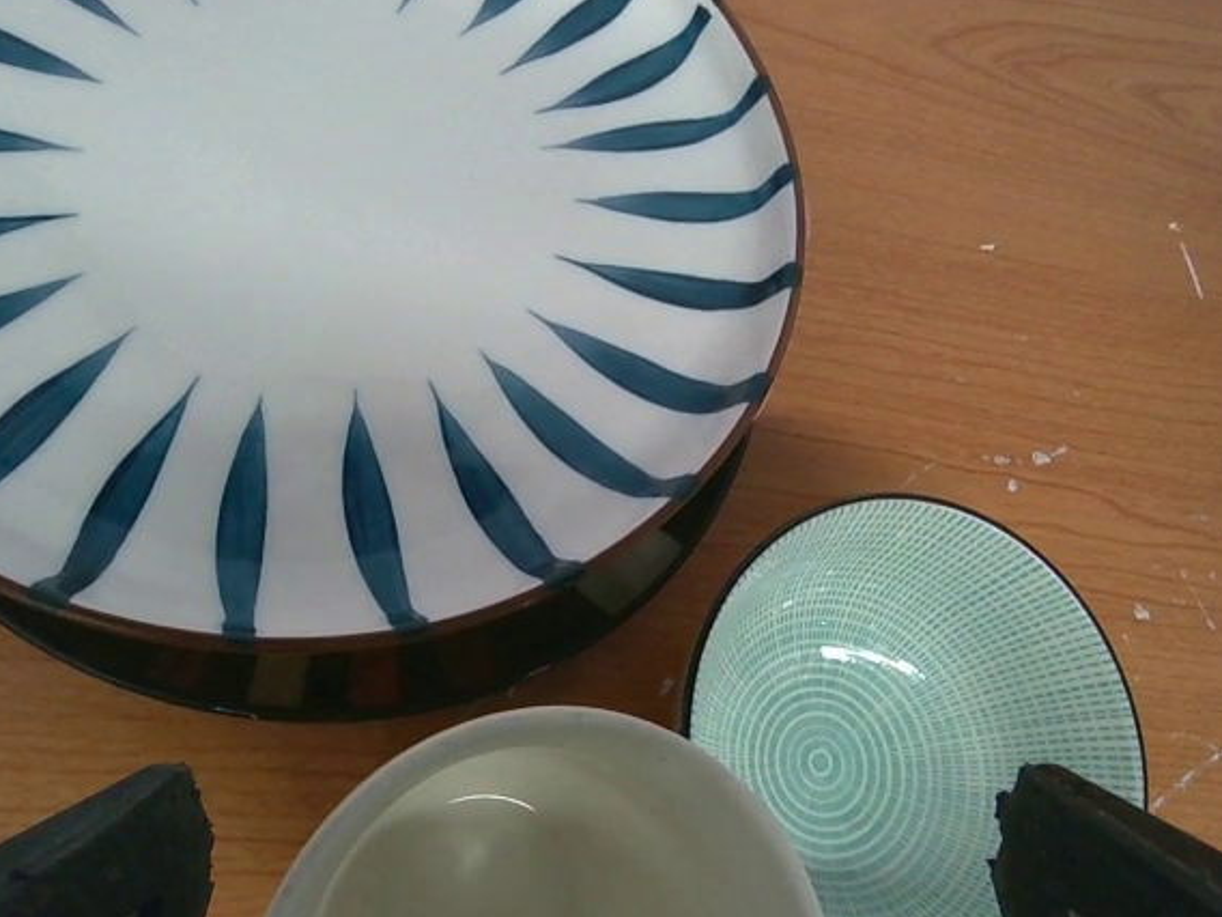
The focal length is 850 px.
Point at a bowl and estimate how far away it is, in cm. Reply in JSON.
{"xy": [547, 862], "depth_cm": 20.9}
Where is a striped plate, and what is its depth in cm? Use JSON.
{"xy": [332, 311], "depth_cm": 16.8}
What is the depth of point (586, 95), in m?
0.196
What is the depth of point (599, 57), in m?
0.199
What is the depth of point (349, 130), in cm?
18.2
